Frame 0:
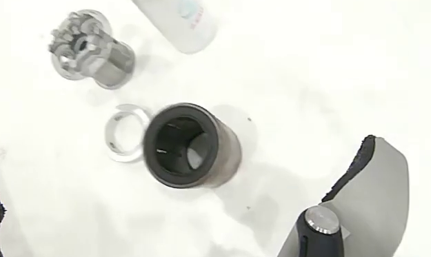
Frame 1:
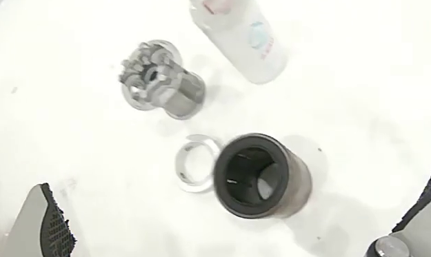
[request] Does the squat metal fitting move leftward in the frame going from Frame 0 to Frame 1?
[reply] no
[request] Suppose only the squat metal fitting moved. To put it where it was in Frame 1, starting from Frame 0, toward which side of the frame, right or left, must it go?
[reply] right
